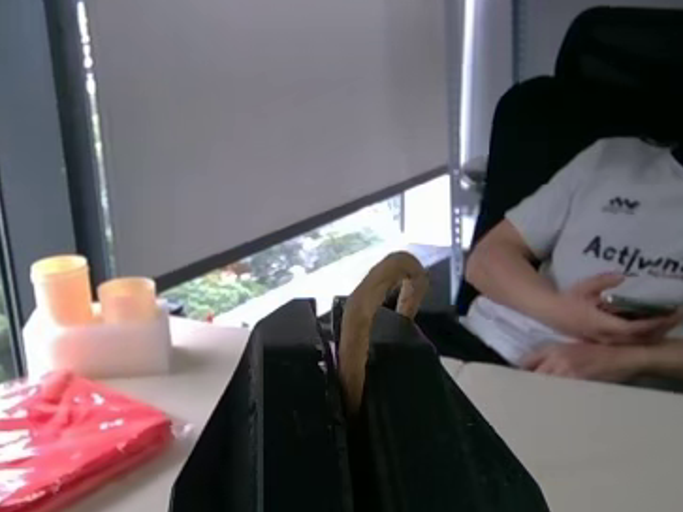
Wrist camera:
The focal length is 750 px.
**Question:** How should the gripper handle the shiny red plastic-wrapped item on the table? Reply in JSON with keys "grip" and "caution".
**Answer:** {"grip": "gentle pinch on a thick fold", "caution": "the plastic is slippery and could tear, so lift slowly"}

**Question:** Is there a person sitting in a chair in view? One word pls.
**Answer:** Yes

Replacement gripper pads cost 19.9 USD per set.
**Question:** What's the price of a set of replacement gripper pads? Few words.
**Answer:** 19.9 USD per set

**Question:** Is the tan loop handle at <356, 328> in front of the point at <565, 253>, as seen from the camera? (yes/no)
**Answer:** Yes

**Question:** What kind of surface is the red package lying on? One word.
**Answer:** Table

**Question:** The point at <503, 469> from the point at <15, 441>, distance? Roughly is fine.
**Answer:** Approximately 22 inches.

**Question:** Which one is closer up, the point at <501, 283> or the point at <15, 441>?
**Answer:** the point at <15, 441>

